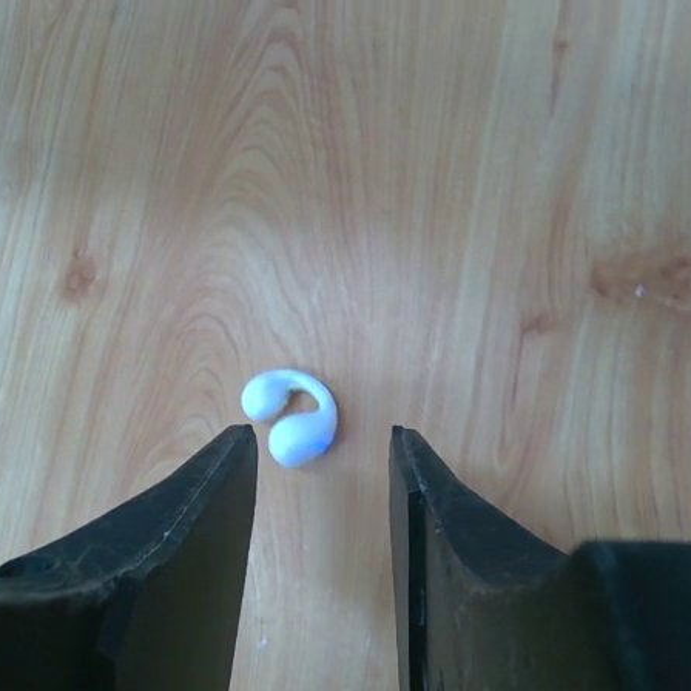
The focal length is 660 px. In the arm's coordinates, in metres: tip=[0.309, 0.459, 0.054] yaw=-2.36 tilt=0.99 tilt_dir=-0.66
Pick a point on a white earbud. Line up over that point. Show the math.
White earbud: at (304, 432)
Spot straight below the gripper: (347, 444)
Gap right in the picture ≈ -0.010 m
Gap up in the picture ≈ 0.004 m
Picture right, in the arm's axes = (cos(yaw), sin(yaw)) = (cos(-2.36), sin(-2.36)) = (-0.710, -0.704)
Picture up, in the arm's axes = (-sin(yaw), cos(yaw)) = (0.704, -0.710)
Move = gap right · picture right + gap up · picture up = -0.010 · (-0.710, -0.704) + 0.004 · (0.704, -0.710) = (0.010, 0.004) m
Target = tip + move = (0.309, 0.459) + (0.010, 0.004) = (0.319, 0.463) m
Length of the move = √(0.010² + 0.004²) = 0.011 m
Lined up before moving (within 0.02 m)? 0.011 < 0.02, so yes
